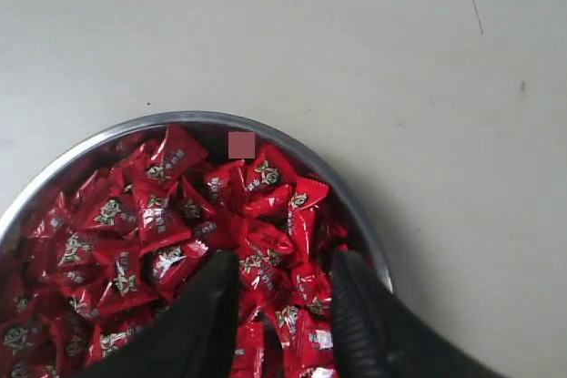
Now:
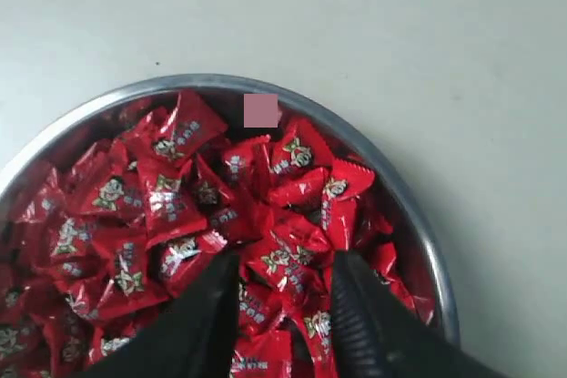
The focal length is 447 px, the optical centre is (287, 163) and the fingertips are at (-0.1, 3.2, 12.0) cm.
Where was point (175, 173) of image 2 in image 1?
[164, 193]
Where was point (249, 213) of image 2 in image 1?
[227, 224]
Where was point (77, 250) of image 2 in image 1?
[81, 259]
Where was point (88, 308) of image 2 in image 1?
[89, 308]
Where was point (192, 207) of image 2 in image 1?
[178, 220]
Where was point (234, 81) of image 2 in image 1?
[213, 116]
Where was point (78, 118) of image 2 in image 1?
[83, 150]
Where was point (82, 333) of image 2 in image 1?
[83, 332]
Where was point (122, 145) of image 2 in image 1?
[119, 171]
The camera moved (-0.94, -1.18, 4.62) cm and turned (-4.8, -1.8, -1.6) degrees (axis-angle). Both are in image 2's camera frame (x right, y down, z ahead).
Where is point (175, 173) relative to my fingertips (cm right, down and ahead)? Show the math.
Same point in image 1: (164, 193)
Lens distortion: small
Without the rotation = (164, 193) rotated by (4.8, 1.8, 1.6) degrees = (179, 152)
Disparity in y = 152 - 173 = -21 px
Pixels from centre = 152 - 163 = -11 px
Depth = (focal length × move down - pixels from centre × move ahead) / disparity = (447 × (-1.18) - (-11) × 4.62) / (-21) = (-527.46 - (-50.82)) / (-21) = -476.64 / (-21) = 22.7 cm
Right of the camera = (x - centre x) × depth / focal length = (175 - 287) × 22.7 / 447 = -5.7 cm
Down from the camera = (y - centre y) × depth / focal length = (173 - 163) × 22.7 / 447 = 0.5 cm
Offset = (right, down, depth) - fingertips = (-5.7, 0.5, 22.7) - (-0.1, 3.2, 12.0) = (-5.6, -2.7, 10.7) cm
Is that point where the fingertips would close? no
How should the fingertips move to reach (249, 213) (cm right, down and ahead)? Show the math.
Same point in image 1: (227, 224)
Lens distortion: small
Without the rotation = (227, 224) rotated by (4.8, 1.8, 1.6) degrees = (241, 185)
Disparity in y = 185 - 213 = -28 px
Pixels from centre = 185 - 163 = 22 px
Depth = (focal length × move down - pixels from centre × move ahead) / disparity = (447 × (-1.18) - 22 × 4.62) / (-28) = (-527.46 - 101.64) / (-28) = -629.1 / (-28) = 22.5 cm
Right of the camera = (x - centre x) × depth / focal length = (249 - 287) × 22.5 / 447 = -1.9 cm
Down from the camera = (y - centre y) × depth / focal length = (213 - 163) × 22.5 / 447 = 2.5 cm
Offset = (right, down, depth) - fingertips = (-1.9, 2.5, 22.5) - (-0.1, 3.2, 12.0) = (-1.8, -0.7, 10.5) cm
Is that point where the fingertips would close? no
